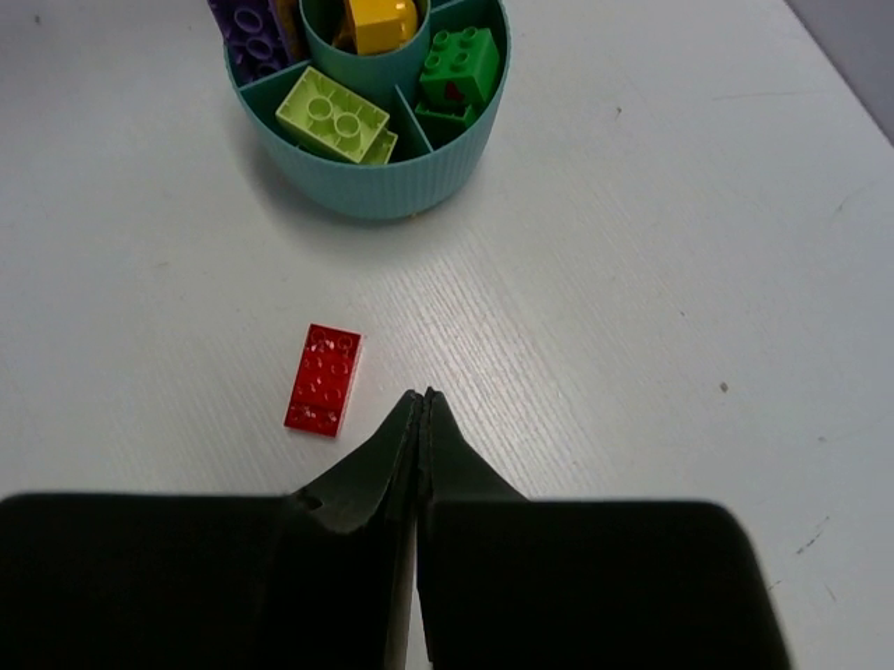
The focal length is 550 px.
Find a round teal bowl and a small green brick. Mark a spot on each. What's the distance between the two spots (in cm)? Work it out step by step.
Round teal bowl: at (423, 173), depth ≈ 28.6 cm
Small green brick: at (461, 69), depth ≈ 27.2 cm
Offset across the image ≈ 5.2 cm
Depth offset = 28.6 - 27.2 = 1.4 cm
Distance = √(offset across the image² + depth offset²) = √(5.2² + 1.4²) = 5.4 cm
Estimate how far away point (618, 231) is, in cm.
37.2
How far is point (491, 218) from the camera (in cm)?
36.8
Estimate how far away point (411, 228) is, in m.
0.364
